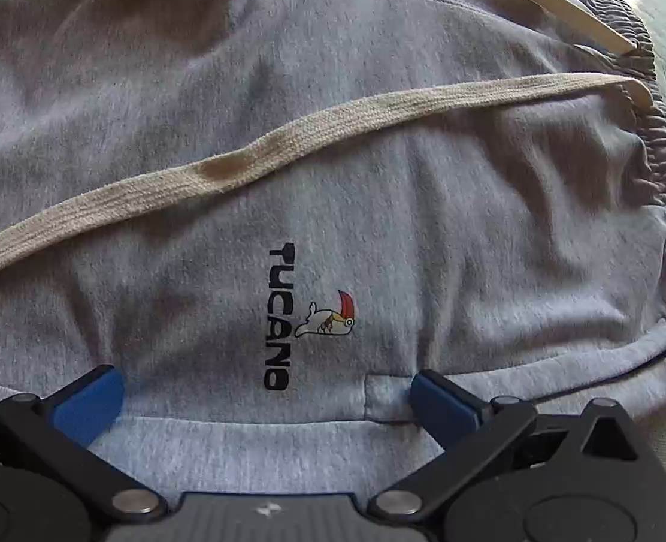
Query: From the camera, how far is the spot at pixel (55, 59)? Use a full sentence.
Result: The camera sees the spot at pixel (55, 59) at a depth of 16.2 centimeters.
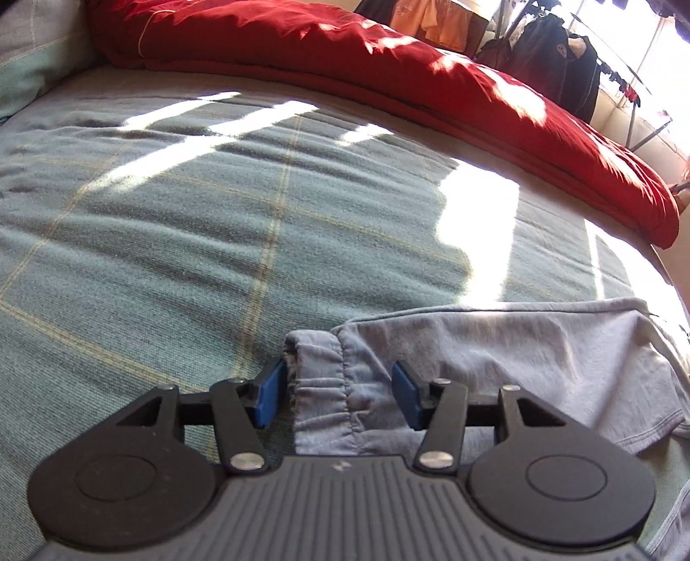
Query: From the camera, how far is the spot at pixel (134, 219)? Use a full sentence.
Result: The camera sees the spot at pixel (134, 219) at a depth of 18.1 centimeters.
